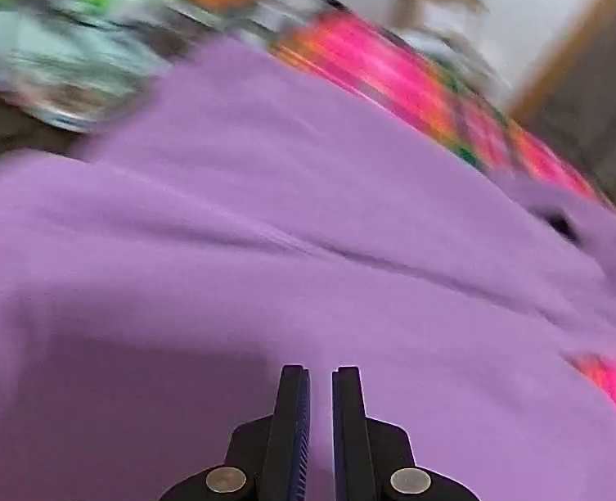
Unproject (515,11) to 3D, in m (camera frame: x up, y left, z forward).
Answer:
(0.679, -0.584, 1.233)

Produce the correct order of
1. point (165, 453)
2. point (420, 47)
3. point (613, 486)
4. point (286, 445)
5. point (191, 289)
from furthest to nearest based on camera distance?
point (420, 47) > point (613, 486) > point (191, 289) > point (165, 453) > point (286, 445)

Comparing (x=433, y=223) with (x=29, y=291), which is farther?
(x=433, y=223)

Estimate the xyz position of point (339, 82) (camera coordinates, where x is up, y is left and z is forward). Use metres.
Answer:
(0.146, -0.026, 0.420)

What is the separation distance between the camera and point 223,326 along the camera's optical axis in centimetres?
17.4

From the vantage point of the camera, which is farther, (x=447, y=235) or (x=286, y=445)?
(x=447, y=235)

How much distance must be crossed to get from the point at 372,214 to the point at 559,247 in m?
0.148

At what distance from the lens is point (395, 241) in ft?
0.823

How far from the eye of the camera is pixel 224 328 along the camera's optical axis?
17.3cm

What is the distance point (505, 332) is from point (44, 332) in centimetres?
20.8

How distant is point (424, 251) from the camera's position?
254 millimetres

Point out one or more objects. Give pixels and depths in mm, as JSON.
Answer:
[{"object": "purple garment", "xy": [267, 277], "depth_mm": 197}, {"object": "cluttered table", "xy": [22, 39], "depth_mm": 458}]

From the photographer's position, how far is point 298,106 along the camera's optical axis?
0.295 meters

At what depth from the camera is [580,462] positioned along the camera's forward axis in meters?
0.214

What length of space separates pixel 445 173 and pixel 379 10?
1.225 metres

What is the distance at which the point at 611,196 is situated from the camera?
172.3 cm

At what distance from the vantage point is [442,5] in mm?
1169

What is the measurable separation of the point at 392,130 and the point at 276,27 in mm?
1100
